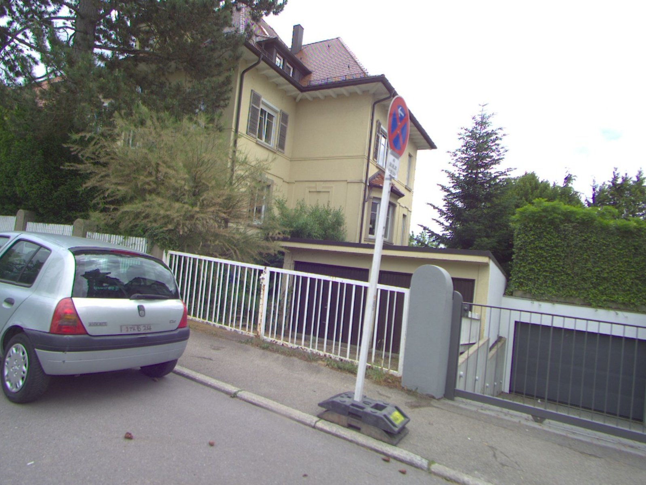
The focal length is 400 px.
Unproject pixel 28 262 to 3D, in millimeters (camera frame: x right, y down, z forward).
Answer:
(-3010, 198, 3991)

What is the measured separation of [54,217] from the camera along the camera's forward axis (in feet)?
34.8

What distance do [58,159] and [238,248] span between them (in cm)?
573

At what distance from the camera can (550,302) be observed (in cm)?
1356

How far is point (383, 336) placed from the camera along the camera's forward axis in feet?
36.3

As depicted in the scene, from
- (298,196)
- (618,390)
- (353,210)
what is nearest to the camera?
(618,390)

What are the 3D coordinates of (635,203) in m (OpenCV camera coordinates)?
(16.46, -1.96, 21.55)

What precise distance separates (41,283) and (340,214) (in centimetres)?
1302

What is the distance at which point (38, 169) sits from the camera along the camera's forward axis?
10.1 metres

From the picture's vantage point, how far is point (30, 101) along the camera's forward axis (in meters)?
8.24

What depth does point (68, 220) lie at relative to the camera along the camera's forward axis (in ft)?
35.1

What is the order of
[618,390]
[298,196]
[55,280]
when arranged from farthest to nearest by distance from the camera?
[298,196], [618,390], [55,280]

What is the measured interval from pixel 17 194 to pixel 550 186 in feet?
72.6

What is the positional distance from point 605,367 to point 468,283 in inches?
260

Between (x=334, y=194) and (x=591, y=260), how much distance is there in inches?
384

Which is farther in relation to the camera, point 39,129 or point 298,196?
point 298,196

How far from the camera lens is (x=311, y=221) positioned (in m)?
13.6

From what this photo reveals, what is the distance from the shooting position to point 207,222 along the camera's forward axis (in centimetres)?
851

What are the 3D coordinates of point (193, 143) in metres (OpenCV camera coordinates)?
(-2.81, -2.06, 8.62)

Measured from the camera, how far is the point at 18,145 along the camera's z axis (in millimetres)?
9982

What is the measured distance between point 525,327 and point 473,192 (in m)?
6.56

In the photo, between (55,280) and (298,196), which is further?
(298,196)

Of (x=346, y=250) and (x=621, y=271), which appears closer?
(x=346, y=250)
